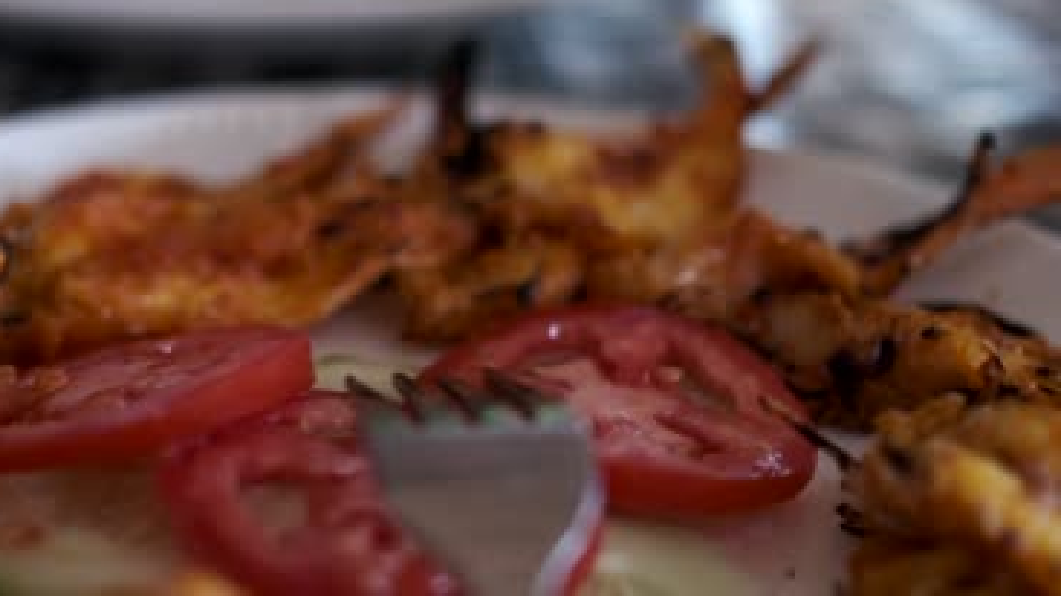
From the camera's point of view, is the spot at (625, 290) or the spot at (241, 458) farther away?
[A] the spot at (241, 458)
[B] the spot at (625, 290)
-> B
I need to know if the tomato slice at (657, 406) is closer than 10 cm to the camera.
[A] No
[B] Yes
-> A
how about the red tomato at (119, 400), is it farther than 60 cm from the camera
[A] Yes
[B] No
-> B
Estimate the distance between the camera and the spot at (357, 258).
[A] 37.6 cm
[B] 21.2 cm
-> A
